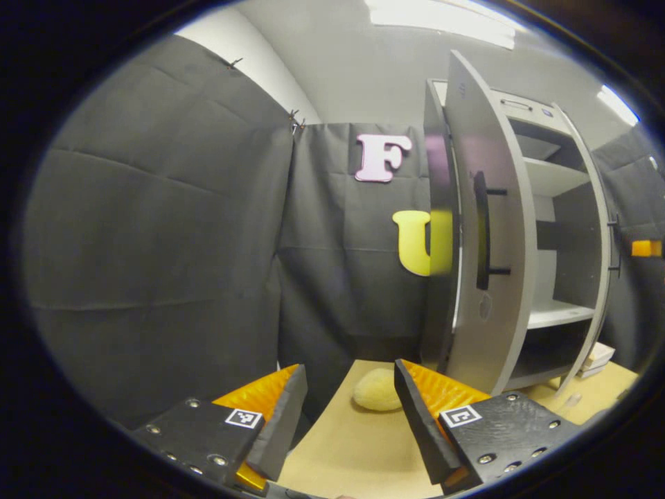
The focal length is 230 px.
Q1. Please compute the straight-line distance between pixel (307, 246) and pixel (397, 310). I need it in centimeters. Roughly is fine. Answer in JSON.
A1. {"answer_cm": 43}

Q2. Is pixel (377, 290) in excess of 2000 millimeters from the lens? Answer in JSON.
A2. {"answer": false}

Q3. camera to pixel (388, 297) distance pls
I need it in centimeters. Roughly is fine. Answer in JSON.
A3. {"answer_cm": 75}

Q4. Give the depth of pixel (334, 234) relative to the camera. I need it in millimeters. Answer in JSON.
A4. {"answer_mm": 839}

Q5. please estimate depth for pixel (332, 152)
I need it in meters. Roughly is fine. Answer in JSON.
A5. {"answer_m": 0.86}

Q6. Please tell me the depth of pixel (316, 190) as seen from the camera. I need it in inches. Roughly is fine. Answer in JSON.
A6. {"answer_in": 34}

